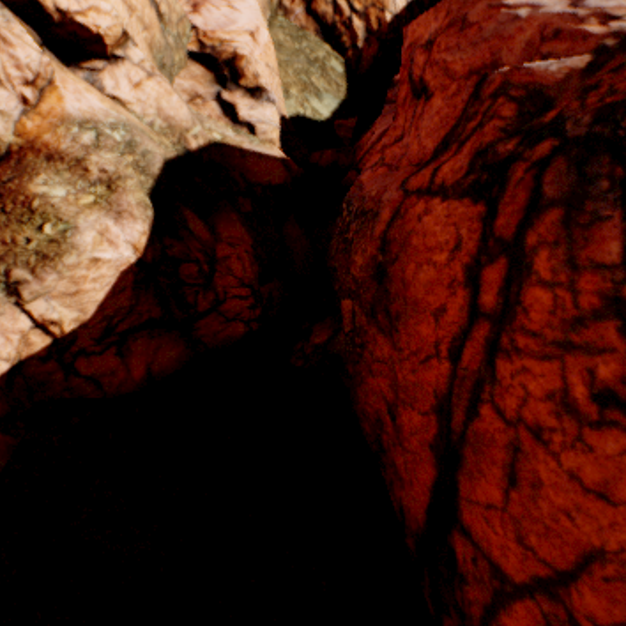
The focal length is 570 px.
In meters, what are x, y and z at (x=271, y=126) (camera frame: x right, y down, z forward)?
(-1.40, -6.47, 19.70)

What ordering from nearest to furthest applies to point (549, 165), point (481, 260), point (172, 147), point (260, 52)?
point (549, 165), point (481, 260), point (172, 147), point (260, 52)

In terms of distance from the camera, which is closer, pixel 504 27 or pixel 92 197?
pixel 504 27

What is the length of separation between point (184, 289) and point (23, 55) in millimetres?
6466

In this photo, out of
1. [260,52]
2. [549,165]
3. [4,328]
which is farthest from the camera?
[260,52]

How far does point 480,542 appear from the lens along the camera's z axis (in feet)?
29.7

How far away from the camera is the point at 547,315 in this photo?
7.71 meters

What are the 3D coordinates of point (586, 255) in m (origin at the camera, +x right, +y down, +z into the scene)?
(3.57, -0.75, 7.24)

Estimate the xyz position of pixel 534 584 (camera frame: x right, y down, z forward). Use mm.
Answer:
(3207, 3907, 8017)

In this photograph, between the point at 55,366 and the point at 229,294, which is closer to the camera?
the point at 55,366

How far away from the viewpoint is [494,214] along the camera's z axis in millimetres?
9199

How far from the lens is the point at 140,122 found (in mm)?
15680

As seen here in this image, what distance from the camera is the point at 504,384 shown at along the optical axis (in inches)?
337

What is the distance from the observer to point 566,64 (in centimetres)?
963

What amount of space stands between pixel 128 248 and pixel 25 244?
2.08 metres

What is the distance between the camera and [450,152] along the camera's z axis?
11.1 metres

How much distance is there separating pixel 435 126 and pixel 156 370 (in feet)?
27.7

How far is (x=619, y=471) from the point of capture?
6873 mm

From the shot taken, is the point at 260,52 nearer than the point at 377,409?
No

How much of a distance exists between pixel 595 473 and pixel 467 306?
3380 millimetres

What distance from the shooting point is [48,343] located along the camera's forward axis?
490 inches

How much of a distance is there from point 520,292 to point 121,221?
30.1 ft

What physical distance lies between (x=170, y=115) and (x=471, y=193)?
397 inches
